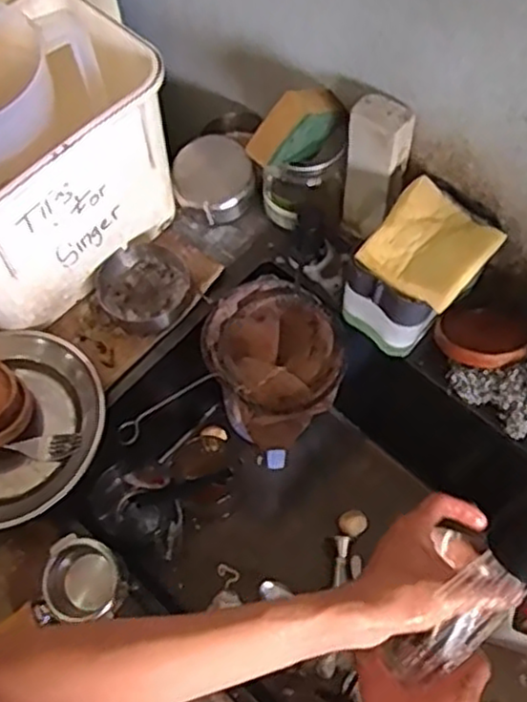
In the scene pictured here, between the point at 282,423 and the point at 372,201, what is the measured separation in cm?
26.5

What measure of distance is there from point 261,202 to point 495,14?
1.141ft

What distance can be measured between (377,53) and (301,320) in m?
0.268

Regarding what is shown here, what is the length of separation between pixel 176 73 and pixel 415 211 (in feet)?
1.265

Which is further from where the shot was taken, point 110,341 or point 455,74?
point 110,341

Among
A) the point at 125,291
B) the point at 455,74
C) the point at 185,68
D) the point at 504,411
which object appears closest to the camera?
the point at 455,74

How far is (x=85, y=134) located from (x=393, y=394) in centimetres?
53.1

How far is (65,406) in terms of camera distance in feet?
2.397

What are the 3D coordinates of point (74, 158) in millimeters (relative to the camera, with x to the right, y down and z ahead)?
(-171, -173, 649)

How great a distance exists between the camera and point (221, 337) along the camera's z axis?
76.8 centimetres

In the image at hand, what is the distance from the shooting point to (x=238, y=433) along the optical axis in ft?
3.119

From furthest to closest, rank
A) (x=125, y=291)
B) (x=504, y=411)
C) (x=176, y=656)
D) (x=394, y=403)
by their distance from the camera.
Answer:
(x=394, y=403) → (x=125, y=291) → (x=504, y=411) → (x=176, y=656)

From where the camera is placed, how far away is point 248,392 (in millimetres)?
716

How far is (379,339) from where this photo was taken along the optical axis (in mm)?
754

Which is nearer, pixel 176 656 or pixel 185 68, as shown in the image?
pixel 176 656

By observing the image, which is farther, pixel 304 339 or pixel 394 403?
pixel 394 403

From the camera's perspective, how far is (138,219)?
2.563 ft

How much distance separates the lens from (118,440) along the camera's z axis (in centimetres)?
72.8

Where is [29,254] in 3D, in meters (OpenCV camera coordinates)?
(-0.226, -0.093, 0.682)

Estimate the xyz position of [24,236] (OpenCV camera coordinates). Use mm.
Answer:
(-223, -107, 660)

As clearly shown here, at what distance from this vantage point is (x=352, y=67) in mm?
716

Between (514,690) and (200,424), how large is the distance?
49.4 cm

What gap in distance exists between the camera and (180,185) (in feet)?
2.773
